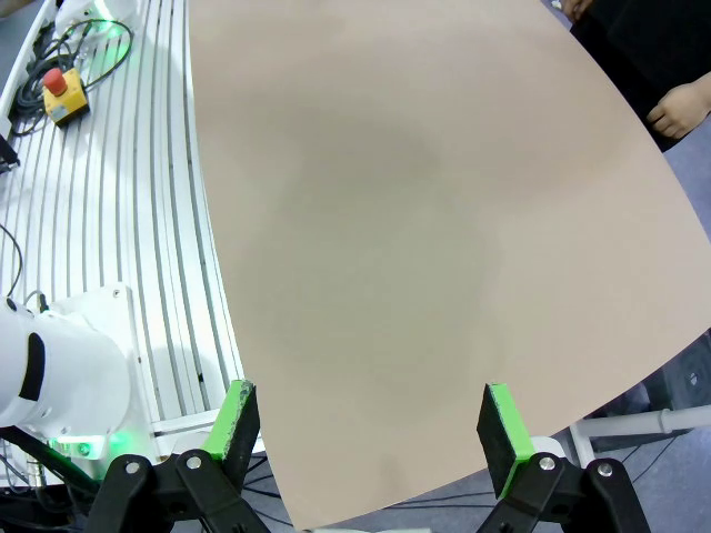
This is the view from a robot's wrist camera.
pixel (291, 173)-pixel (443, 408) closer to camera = pixel (443, 408)
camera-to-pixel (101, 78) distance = 0.593 m
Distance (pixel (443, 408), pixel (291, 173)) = 0.254 m
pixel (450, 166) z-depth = 0.394 m
